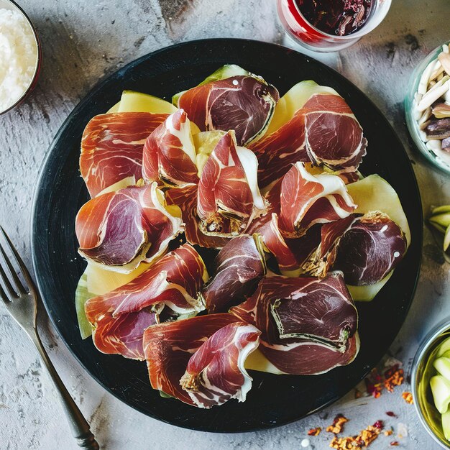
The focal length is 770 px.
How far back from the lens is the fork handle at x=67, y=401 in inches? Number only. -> 21.1
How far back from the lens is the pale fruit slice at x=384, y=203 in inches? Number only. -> 21.1
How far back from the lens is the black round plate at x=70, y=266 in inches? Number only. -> 20.9
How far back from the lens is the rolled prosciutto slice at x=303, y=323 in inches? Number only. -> 20.5
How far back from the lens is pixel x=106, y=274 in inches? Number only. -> 20.7
